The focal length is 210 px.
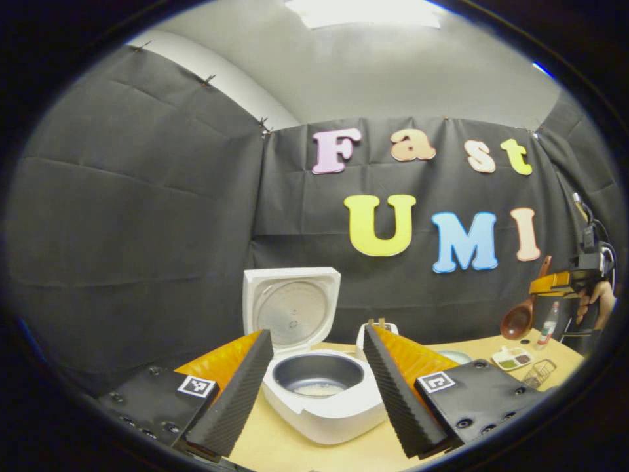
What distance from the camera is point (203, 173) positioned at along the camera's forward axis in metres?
0.888

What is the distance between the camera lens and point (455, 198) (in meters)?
0.892

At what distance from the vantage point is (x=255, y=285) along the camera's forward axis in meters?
0.433

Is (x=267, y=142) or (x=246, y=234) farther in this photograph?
(x=267, y=142)

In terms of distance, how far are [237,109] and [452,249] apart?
62.31 inches

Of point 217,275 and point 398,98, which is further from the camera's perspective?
point 398,98

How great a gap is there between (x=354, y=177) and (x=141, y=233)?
1.072 meters

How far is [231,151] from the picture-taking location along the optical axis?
106.6 centimetres

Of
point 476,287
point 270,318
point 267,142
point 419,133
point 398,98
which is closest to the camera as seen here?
point 270,318

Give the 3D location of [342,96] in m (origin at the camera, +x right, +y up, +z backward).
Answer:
(0.386, 2.170, -2.252)

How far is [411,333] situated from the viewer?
869 mm

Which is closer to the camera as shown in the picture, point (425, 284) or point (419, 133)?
point (425, 284)

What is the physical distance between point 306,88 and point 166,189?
2611mm

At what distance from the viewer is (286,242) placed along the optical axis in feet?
3.773

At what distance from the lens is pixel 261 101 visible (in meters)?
2.174

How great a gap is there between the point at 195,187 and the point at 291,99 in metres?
2.578

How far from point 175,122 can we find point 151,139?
7.15 inches

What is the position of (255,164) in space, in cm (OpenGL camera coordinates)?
(-38.9, 53.9, -128.2)

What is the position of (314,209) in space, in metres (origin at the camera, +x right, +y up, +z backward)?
(-0.002, 0.166, -1.144)

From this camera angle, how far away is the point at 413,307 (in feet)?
2.928

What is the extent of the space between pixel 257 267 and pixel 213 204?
480mm

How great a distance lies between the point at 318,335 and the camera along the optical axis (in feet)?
1.830

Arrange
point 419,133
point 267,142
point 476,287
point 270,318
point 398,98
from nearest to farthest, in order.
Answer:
1. point 270,318
2. point 476,287
3. point 419,133
4. point 267,142
5. point 398,98
